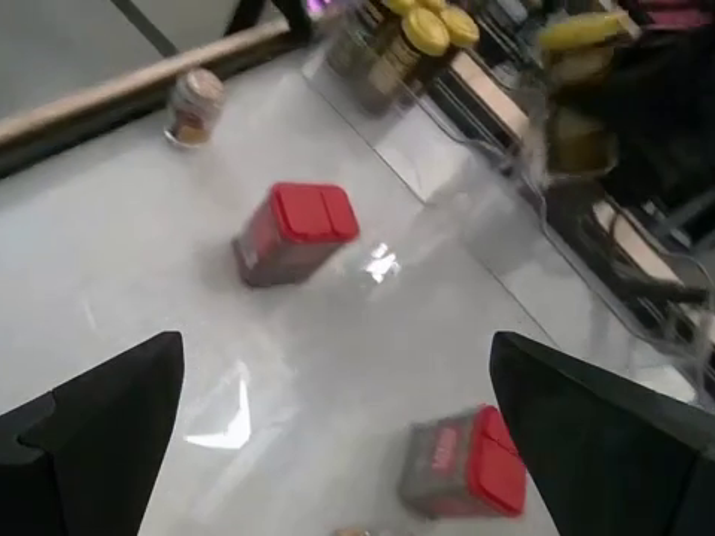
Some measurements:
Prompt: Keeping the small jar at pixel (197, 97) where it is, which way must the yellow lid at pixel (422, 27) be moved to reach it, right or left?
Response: left

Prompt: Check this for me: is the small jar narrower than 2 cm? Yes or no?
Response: no

